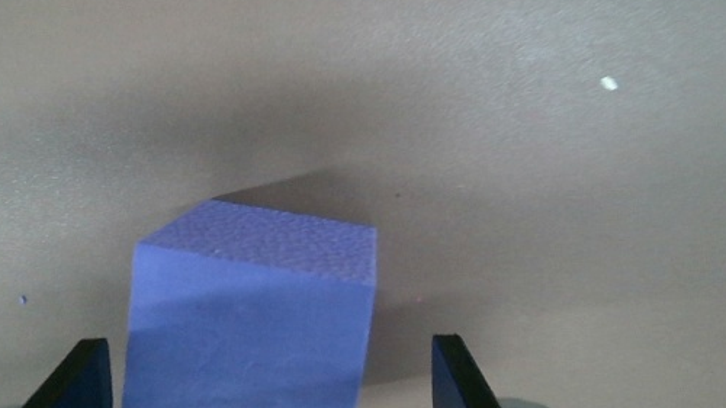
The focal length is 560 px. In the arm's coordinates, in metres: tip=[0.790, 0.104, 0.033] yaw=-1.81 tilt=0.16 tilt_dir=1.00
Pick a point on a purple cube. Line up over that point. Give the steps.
Purple cube: at (247, 352)
Where the gripper would land: (271, 347)
Gap right in the picture: about -0.001 m
Gap up in the picture: about 0.009 m
Picture right, in the arm's axes = (cos(yaw), sin(yaw)) = (cos(-1.81), sin(-1.81)) = (-0.237, -0.972)
Picture up, in the arm's axes = (-sin(yaw), cos(yaw)) = (0.972, -0.237)
Move = gap right * picture right + gap up * picture up = -0.001 * (-0.237, -0.972) + 0.009 * (0.972, -0.237) = (0.009, -0.001) m
Target = tip + move = (0.790, 0.104) + (0.009, -0.001) = (0.799, 0.103) m
Length of the move = sqrt(0.009^2 + (-0.001)^2) = 0.009 m
Lined up to begin with (within 0.02 m)? 0.009 < 0.02, so yes
